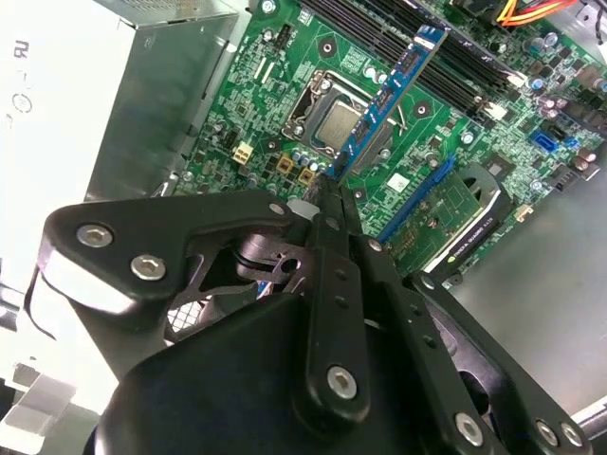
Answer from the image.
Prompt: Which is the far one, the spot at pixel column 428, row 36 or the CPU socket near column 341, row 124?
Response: The CPU socket near column 341, row 124, by depth.

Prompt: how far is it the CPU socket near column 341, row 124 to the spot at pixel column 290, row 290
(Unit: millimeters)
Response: Looks like 176 millimeters.

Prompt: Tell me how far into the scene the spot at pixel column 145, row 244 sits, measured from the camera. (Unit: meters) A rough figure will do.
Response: Maybe 0.08 meters.

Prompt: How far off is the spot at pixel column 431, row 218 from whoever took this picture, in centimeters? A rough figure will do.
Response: 25 centimeters.

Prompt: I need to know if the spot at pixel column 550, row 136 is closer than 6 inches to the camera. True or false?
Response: False.

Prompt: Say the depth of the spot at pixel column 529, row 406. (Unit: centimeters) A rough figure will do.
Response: 9 centimeters or so.

